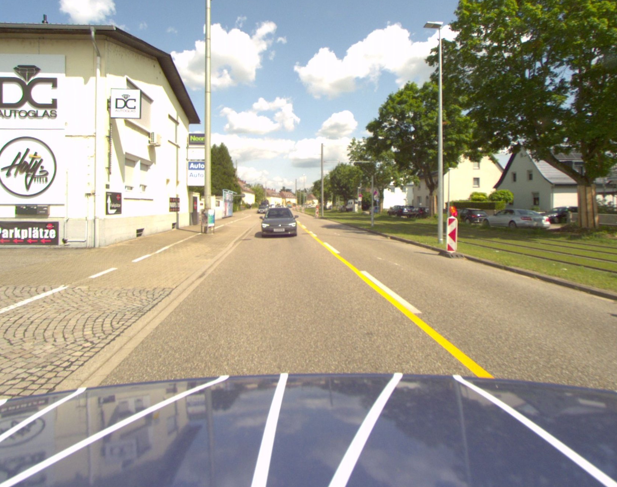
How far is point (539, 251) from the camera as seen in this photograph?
12678 millimetres

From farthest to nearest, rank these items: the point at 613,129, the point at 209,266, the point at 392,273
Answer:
the point at 613,129 > the point at 209,266 > the point at 392,273

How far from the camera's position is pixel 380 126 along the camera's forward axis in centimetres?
3338

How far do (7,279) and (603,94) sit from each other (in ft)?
75.9

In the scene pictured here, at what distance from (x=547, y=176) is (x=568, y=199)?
3187mm

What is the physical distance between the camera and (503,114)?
1826 cm

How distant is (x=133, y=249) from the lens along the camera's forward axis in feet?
37.5

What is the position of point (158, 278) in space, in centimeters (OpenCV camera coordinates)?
(-349, 79, 763)

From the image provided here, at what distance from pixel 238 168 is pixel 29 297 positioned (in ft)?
203

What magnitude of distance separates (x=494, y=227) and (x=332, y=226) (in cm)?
1038

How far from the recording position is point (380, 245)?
1401 centimetres

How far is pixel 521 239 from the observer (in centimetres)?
1721

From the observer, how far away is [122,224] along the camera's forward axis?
39.8ft

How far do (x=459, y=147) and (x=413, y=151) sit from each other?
511 cm

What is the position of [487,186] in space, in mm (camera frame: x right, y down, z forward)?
(28375, -9409, 55587)

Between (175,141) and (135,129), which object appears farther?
(175,141)

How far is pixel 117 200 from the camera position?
1178 centimetres

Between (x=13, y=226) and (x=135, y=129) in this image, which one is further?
(x=135, y=129)

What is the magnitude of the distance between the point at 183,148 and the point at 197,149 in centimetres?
111

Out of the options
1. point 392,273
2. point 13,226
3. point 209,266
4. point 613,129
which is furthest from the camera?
point 613,129

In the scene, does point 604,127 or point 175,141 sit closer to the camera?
point 604,127

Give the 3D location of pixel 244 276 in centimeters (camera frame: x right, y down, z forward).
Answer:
(-158, 76, 818)

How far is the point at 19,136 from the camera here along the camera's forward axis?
10.2 meters
